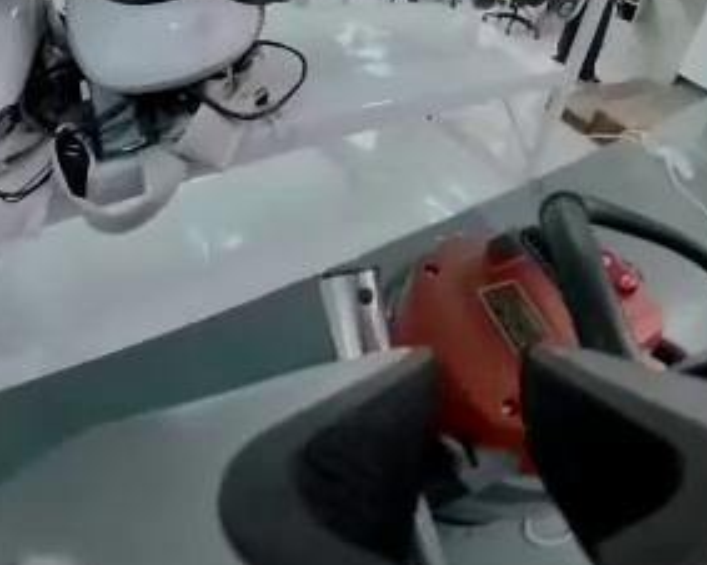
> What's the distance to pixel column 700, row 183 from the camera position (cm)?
109.8cm from the camera.
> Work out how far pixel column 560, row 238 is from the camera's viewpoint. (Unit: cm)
23.7cm.
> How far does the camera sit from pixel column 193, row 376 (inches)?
I'd say 27.3in.
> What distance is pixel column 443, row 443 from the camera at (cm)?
That's 26.7cm.
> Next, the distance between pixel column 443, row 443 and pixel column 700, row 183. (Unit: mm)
Roughly 1661mm in a straight line.
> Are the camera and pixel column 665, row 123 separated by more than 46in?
Yep.
